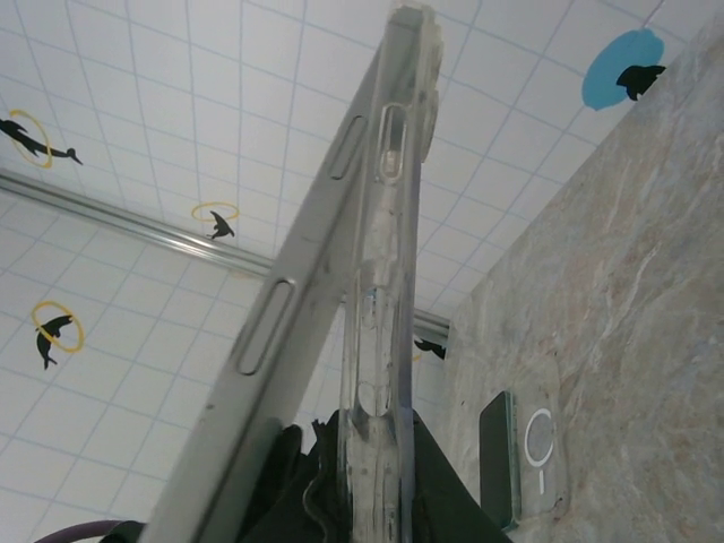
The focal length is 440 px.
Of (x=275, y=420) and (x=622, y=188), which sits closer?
(x=275, y=420)

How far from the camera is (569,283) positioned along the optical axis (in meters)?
0.472

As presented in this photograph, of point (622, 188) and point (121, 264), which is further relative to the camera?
point (121, 264)

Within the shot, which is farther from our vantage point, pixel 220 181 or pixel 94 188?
pixel 94 188

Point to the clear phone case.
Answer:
(387,284)

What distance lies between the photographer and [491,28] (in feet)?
1.501

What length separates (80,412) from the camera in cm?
69.1

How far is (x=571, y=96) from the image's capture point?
493 millimetres

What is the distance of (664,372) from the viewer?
305 millimetres

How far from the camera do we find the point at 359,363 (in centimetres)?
7.8

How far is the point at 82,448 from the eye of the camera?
66.7 cm

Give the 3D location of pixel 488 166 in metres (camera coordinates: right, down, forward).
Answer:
(0.164, -0.142, 0.595)

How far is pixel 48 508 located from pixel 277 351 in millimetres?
750

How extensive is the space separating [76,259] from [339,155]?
885 millimetres

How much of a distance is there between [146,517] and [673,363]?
27.47 inches

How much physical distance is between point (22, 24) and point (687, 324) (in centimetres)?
82.4

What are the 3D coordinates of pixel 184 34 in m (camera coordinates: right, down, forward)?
(-0.225, -0.295, 0.545)

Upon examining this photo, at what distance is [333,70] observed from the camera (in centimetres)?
53.8
